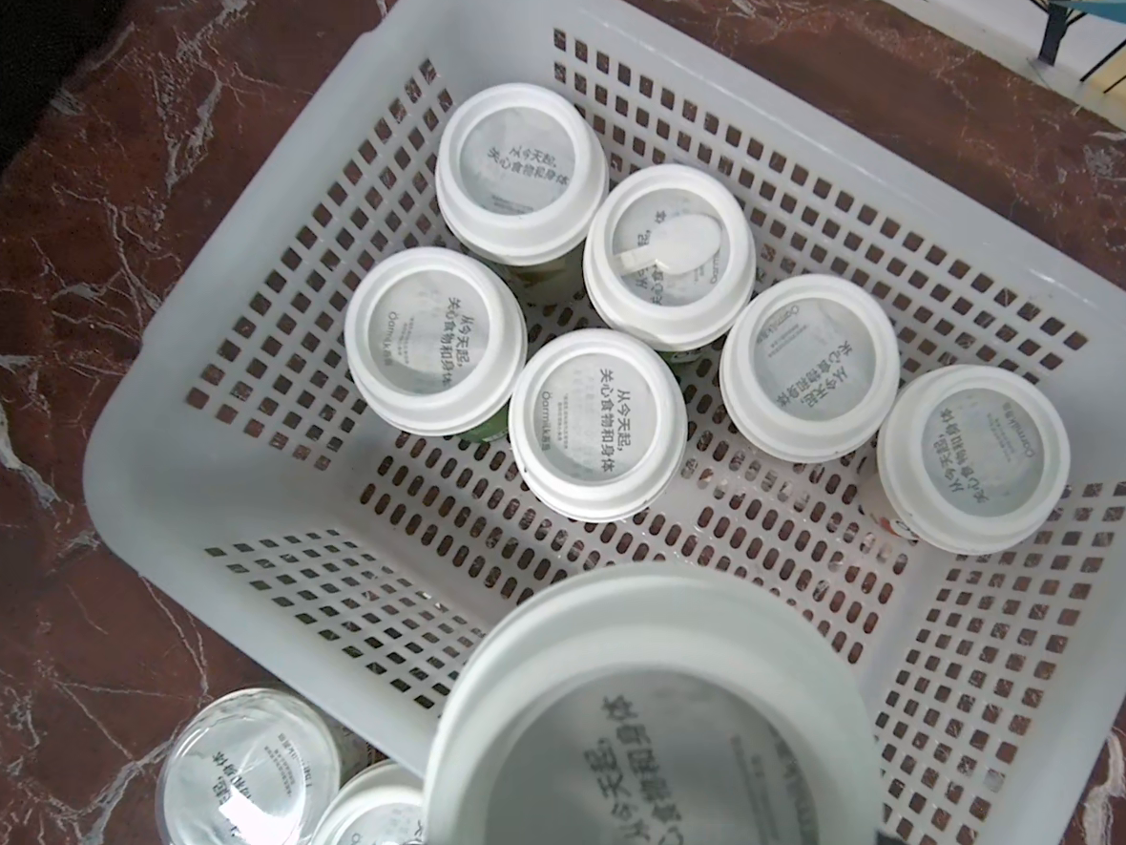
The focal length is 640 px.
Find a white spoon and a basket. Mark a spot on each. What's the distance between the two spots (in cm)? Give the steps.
White spoon: at (683, 240), depth ≈ 26.8 cm
Basket: at (345, 542), depth ≈ 30.6 cm
Gap in the image plane ≈ 19.9 cm
Depth gap = 30.6 - 26.8 = 3.8 cm
Total distance = sqrt(gap in the image plane^2 + depth gap^2) = sqrt(19.9^2 + 3.8^2) = 20.3 cm
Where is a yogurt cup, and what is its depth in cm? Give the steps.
Location: (963, 478)
Opposite edges: (929, 544), (1015, 375)
Size in pixels = sqrt((1015 - 929)^2 + (544 - 375)^2) = 190 px
Actual size ≈ 7.0 cm
Distance from the camera = focal length * actual size / size in pixels = 640 * 7.0 / 190 = 23.6 cm
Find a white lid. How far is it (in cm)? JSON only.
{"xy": [810, 367], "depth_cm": 26.5}
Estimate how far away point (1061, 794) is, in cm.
21.3
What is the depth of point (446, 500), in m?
0.327
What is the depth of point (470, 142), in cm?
27.0
